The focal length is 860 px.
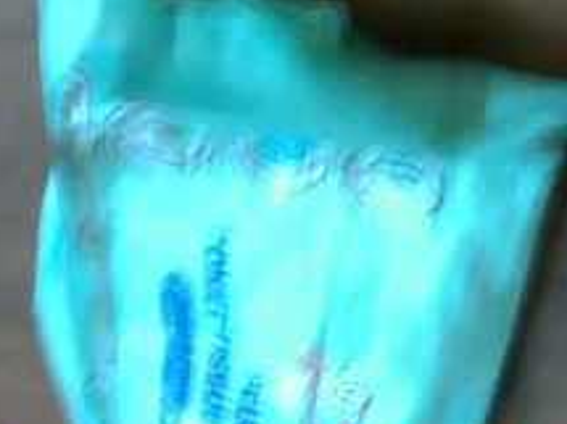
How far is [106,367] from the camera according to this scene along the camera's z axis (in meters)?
0.140

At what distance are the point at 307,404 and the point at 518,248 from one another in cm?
3.8

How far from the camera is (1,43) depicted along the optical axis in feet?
0.556

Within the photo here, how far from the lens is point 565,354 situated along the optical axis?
13.9 centimetres

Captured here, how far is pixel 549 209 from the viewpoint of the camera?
0.419 feet

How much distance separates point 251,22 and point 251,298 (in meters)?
0.037

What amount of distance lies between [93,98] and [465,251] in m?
0.053

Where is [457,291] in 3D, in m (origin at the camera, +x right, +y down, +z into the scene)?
(0.022, 0.010, 0.108)

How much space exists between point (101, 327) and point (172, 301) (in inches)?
0.67

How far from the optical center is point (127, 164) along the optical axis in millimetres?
120

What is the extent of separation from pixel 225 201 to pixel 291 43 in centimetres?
2.2

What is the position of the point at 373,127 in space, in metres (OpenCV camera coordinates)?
(0.011, -0.010, 0.103)

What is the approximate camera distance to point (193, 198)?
0.116 m

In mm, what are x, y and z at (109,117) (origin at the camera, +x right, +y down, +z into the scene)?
(-23, -13, 117)

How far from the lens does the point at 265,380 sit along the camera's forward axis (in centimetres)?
12.5

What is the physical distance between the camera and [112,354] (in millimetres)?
138

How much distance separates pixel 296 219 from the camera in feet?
0.360
